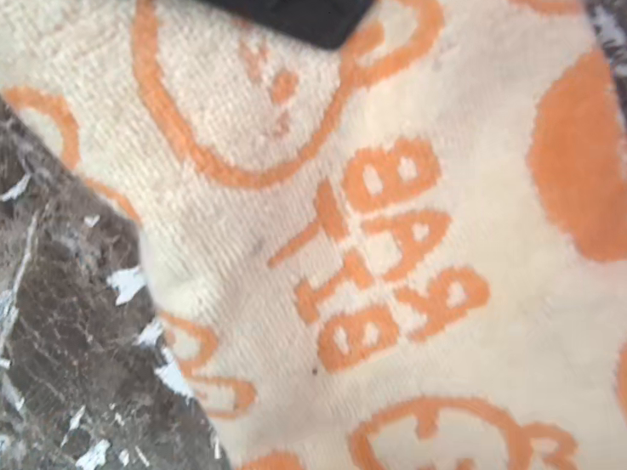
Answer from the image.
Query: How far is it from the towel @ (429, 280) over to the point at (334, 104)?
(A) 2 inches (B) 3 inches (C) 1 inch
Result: (A) 2 inches
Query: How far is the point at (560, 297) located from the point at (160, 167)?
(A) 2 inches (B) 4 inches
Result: (B) 4 inches
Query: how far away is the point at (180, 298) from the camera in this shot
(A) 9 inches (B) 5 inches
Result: (B) 5 inches
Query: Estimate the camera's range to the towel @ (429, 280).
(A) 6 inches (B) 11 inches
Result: (A) 6 inches
